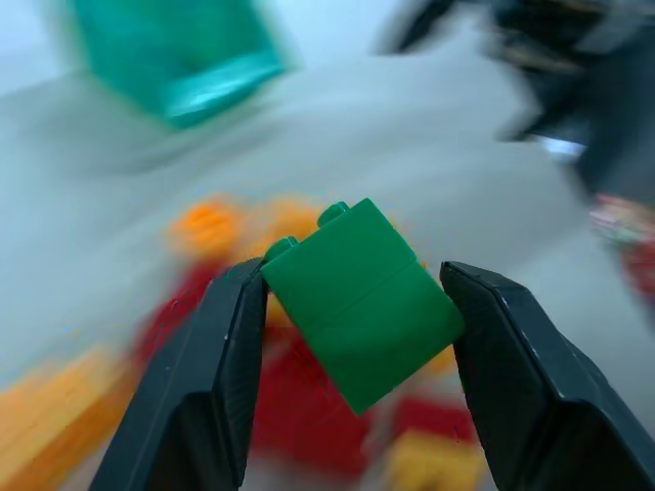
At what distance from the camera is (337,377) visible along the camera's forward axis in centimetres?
8.8

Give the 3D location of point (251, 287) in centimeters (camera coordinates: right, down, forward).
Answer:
(-1.6, 0.9, 8.5)

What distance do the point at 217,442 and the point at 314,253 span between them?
0.044m

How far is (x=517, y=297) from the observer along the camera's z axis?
75 mm

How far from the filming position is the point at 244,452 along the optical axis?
7.3 cm

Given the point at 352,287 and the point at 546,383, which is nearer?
the point at 546,383

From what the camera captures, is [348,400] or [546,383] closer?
[546,383]

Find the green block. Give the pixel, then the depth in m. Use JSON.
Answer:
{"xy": [358, 302], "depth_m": 0.089}

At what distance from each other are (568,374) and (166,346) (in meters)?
0.064

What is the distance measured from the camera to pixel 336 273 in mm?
91

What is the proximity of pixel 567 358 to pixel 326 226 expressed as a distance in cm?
5.4

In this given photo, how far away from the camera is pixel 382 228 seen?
0.093m

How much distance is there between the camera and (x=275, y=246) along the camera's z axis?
0.337 ft

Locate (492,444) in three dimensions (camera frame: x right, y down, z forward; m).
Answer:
(0.030, 0.036, 0.073)

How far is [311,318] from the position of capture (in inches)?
3.51

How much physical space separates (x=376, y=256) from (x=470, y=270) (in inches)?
0.90

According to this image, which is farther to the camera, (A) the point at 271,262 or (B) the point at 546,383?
(A) the point at 271,262

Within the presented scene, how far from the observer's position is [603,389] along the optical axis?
0.060m
